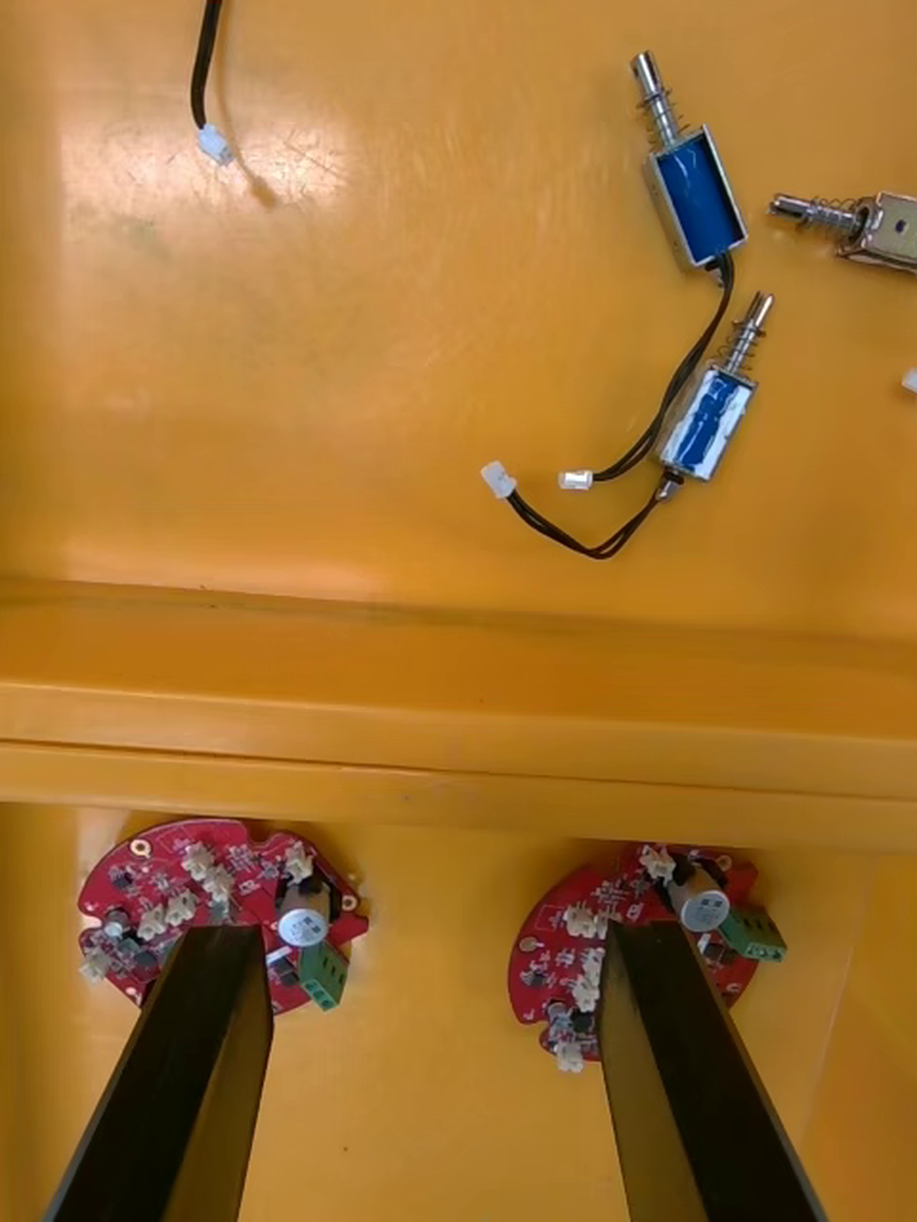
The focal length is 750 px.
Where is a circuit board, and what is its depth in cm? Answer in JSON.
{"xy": [151, 884], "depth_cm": 24.4}
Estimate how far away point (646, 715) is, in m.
0.174
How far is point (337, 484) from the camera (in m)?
0.220
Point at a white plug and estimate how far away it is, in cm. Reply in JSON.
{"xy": [209, 138], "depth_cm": 17.0}
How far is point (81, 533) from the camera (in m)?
0.225
